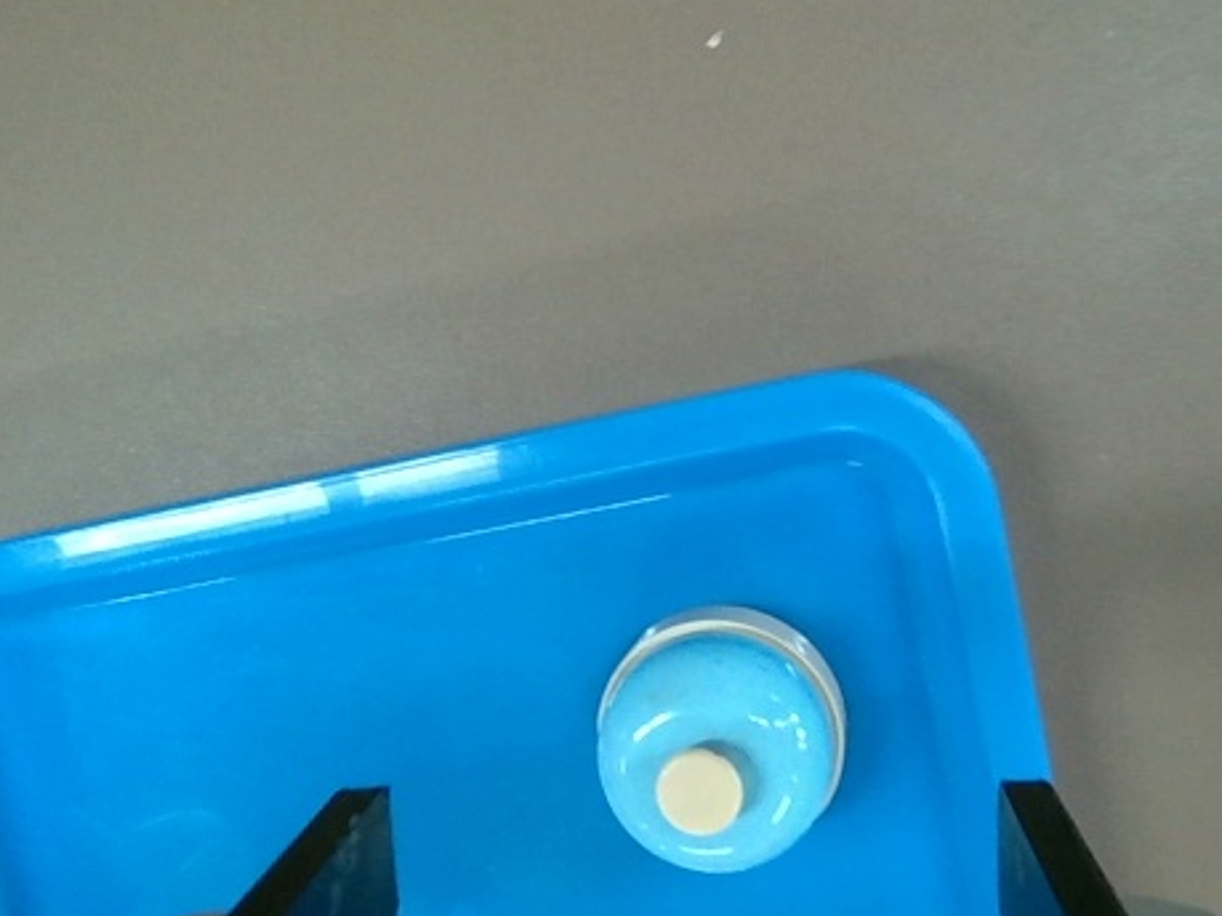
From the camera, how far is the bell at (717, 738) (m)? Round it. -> About 0.24 metres
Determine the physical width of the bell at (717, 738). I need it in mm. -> About 61 millimetres
